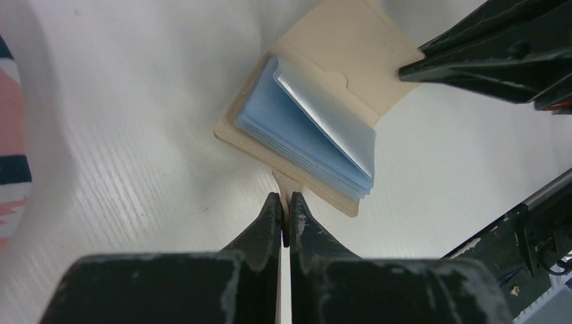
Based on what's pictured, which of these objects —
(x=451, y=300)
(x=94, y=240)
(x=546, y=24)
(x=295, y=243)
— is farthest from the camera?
(x=94, y=240)

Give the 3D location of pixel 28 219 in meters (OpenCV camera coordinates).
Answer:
(-0.149, 0.032, 0.164)

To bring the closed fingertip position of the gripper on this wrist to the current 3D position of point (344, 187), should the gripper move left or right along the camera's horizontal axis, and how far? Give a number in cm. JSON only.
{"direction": "right", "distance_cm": 3.5}

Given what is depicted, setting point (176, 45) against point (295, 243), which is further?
point (176, 45)

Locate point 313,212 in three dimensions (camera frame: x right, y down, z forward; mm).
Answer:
(18, 39, 229)

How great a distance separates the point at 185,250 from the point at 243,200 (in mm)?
51

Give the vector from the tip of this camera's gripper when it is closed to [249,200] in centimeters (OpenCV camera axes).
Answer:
(-2.8, 0.8, 6.0)

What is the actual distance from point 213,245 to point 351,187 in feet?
0.34

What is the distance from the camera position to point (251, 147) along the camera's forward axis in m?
0.16

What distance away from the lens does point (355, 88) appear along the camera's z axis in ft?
0.67

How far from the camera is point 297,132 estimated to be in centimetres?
16.5

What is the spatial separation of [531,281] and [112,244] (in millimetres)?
422

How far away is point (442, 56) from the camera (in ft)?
0.57

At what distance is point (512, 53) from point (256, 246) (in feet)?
0.50

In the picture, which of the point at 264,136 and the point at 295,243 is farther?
the point at 264,136

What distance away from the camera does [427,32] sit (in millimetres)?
257

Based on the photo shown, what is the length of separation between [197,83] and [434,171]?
220mm

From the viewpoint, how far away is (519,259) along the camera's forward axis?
1.051 ft

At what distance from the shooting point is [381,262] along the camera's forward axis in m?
0.03

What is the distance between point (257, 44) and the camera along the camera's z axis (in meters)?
0.20

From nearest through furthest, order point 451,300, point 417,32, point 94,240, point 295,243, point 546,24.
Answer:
point 451,300, point 295,243, point 546,24, point 94,240, point 417,32

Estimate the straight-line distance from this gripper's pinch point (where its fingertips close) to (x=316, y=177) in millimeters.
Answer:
31

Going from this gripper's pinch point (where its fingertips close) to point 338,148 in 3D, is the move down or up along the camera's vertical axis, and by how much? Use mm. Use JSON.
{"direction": "up", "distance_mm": 27}

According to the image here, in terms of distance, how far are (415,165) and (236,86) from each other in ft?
0.56

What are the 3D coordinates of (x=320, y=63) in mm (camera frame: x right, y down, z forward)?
(20, -67, 195)

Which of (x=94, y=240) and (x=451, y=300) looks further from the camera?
(x=94, y=240)

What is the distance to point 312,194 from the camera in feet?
0.74
